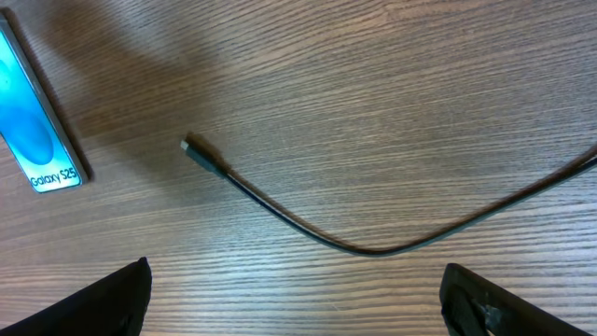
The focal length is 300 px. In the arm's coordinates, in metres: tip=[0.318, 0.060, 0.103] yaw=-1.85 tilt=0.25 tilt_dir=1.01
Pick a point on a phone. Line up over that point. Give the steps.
Phone: pixel (32, 132)
Where the gripper would land: (338, 159)
Error right in the picture ≈ -0.256 m
Error up in the picture ≈ 0.005 m
Picture right, in the arm's axes = (cos(yaw), sin(yaw)) = (cos(-1.85), sin(-1.85)) = (-0.276, -0.961)
Picture up, in the arm's axes = (-sin(yaw), cos(yaw)) = (0.961, -0.276)
Move = error right * picture right + error up * picture up = -0.256 * (-0.276, -0.961) + 0.005 * (0.961, -0.276) = (0.075, 0.245) m
Goal = tip + move = (0.318, 0.060) + (0.075, 0.245) = (0.393, 0.305) m
Distance to move = sqrt(0.075^2 + 0.245^2) = 0.256 m
Lined up already (within 0.02 m)? 0.256 >= 0.02, so no
